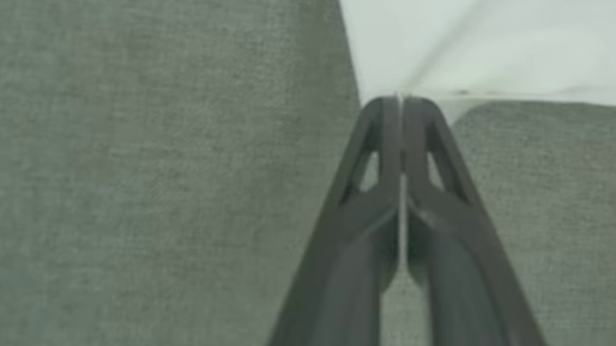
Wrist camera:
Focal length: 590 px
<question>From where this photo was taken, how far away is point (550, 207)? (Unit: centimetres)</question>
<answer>~14.9 cm</answer>
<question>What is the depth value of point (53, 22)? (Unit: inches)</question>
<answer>~5.0 in</answer>
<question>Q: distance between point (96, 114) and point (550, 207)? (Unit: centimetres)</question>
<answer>~11.1 cm</answer>
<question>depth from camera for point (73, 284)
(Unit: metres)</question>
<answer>~0.130 m</answer>
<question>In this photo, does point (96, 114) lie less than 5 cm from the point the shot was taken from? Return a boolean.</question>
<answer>false</answer>
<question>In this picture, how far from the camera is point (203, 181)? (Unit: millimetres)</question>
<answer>~134 mm</answer>
